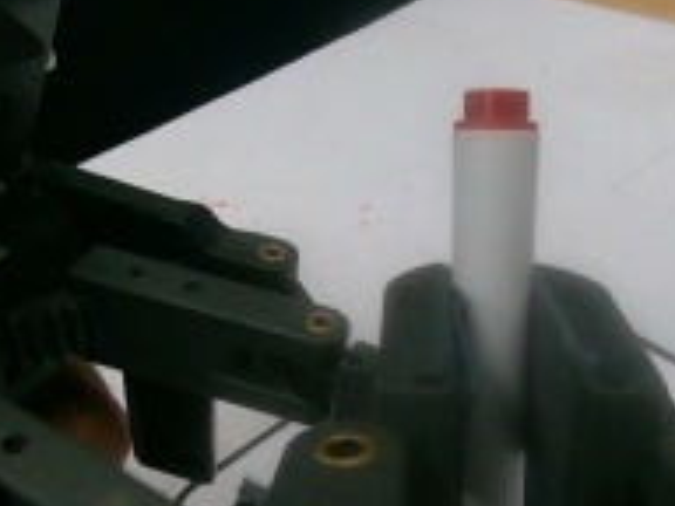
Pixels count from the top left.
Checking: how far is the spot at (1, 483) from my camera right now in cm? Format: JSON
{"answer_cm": 9.7}

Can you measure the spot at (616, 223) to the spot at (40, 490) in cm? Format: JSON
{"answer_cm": 26.4}

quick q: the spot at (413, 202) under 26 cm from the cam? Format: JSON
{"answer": false}

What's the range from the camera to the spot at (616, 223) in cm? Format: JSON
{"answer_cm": 30.8}

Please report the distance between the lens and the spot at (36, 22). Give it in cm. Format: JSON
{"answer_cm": 12.1}

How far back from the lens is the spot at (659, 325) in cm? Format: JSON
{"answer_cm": 25.6}

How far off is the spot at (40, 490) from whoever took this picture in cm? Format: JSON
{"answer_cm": 9.6}

